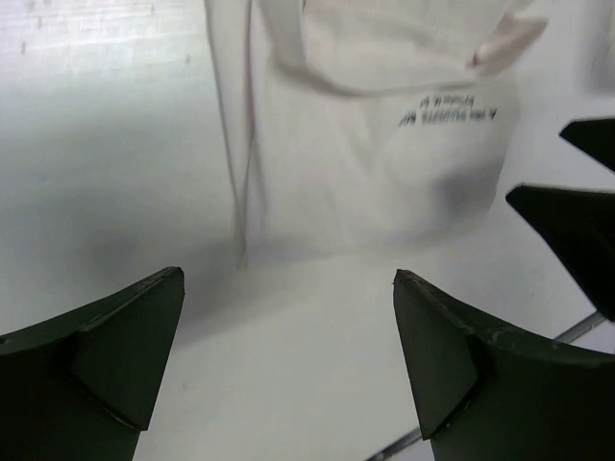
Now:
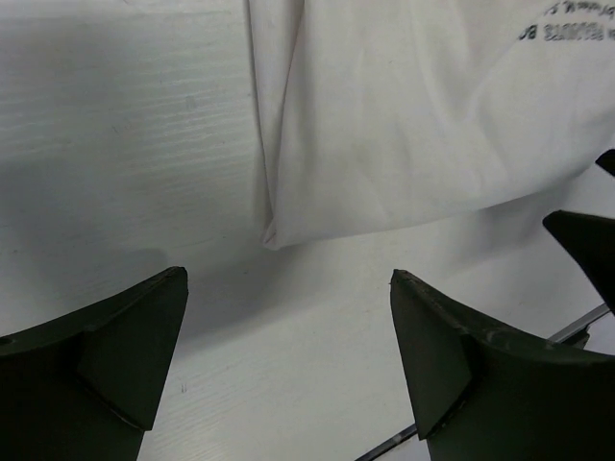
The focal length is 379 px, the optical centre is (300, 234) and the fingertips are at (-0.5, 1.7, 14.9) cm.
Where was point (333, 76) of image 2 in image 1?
[275, 153]
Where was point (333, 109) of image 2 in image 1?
[278, 174]
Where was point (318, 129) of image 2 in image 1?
[269, 187]
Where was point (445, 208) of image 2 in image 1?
[369, 238]
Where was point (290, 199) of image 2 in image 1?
[255, 234]
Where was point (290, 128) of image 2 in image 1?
[252, 188]
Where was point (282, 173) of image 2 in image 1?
[250, 218]
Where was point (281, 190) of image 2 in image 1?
[249, 230]
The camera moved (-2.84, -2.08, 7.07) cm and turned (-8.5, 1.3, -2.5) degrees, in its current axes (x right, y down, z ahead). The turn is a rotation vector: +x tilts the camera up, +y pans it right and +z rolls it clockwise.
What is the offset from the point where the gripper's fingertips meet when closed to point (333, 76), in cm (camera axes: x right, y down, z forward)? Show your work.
In image 1: (275, 153)
Lens distortion: small
Without the rotation = (275, 153) rotated by (8.5, -1.3, 2.5) degrees = (270, 90)
Shift in x = 270 − 333 = -63 px
Pixels from centre = 270 − 300 = -30 px
Depth = (focal length × move right − pixels from centre × move ahead) / shift = (379 × (-2.84) − (-30) × 7.07) / (-63) = (-1076.36 − (-212.1)) / (-63) = -864.26 / (-63) = 13.7 cm
Right of the camera = (x − centre x) × depth / focal length = (333 − 300) × 13.7 / 379 = 1.2 cm
Down from the camera = (y − centre y) × depth / focal length = (76 − 234) × 13.7 / 379 = -5.7 cm
From the fingertips = (right, down, depth) − fingertips = (1.2, -5.7, 13.7) − (-0.5, 1.7, 14.9) = (1.7, -7.4, -1.2) cm
Is that point where the fingertips would close? no
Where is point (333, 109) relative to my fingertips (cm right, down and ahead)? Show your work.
In image 1: (278, 174)
Lens distortion: small
Without the rotation = (278, 174) rotated by (8.5, -1.3, 2.5) degrees = (272, 113)
Shift in x = 272 − 333 = -61 px
Pixels from centre = 272 − 300 = -28 px
Depth = (focal length × move right − pixels from centre × move ahead) / shift = (379 × (-2.84) − (-28) × 7.07) / (-61) = (-1076.36 − (-197.96)) / (-61) = -878.4 / (-61) = 14.4 cm
Right of the camera = (x − centre x) × depth / focal length = (333 − 300) × 14.4 / 379 = 1.3 cm
Down from the camera = (y − centre y) × depth / focal length = (109 − 234) × 14.4 / 379 = -4.7 cm
From the fingertips = (right, down, depth) − fingertips = (1.3, -4.7, 14.4) − (-0.5, 1.7, 14.9) = (1.8, -6.4, -0.5) cm
Is that point where the fingertips would close? no
